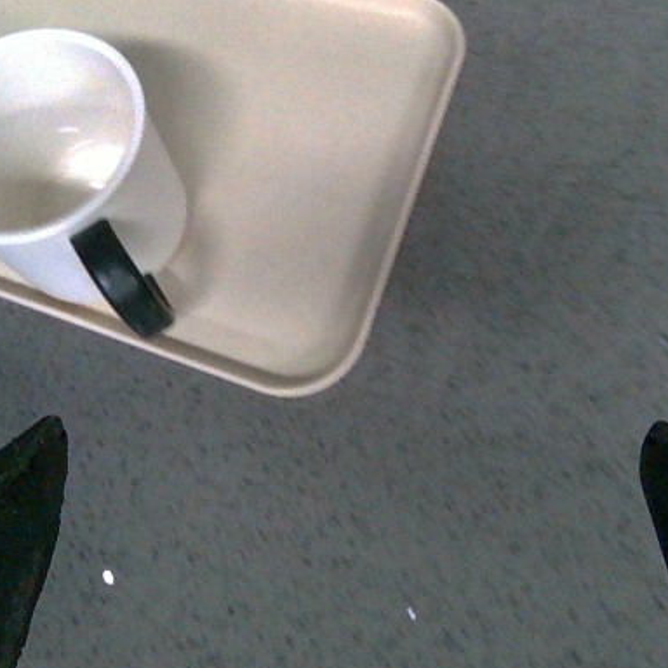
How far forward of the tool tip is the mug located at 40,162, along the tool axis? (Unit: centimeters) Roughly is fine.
approx. 25 cm
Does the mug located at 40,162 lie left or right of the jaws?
left
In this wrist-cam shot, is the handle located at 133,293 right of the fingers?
no
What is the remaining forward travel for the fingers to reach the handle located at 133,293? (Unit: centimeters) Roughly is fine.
approx. 15 cm
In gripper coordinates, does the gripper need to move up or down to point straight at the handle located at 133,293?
down
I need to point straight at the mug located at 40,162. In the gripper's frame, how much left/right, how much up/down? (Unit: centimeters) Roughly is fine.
left by 14 cm, then down by 5 cm
